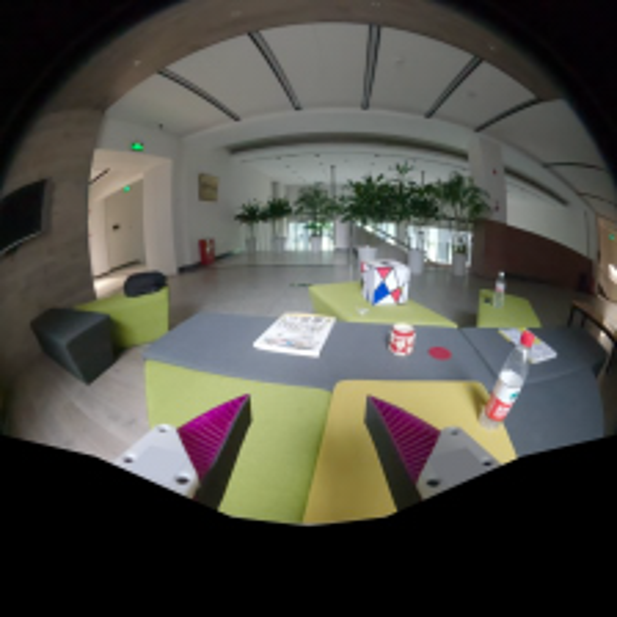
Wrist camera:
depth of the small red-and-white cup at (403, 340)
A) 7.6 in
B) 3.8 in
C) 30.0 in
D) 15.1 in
C) 30.0 in
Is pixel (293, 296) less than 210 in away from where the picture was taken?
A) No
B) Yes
B) Yes
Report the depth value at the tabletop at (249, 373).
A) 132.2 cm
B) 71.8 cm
B) 71.8 cm
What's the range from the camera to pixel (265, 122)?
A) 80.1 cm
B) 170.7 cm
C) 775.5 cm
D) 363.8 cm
D) 363.8 cm
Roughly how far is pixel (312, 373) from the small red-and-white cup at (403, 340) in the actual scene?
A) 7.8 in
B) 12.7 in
B) 12.7 in
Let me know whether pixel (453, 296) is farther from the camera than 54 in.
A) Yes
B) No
A) Yes
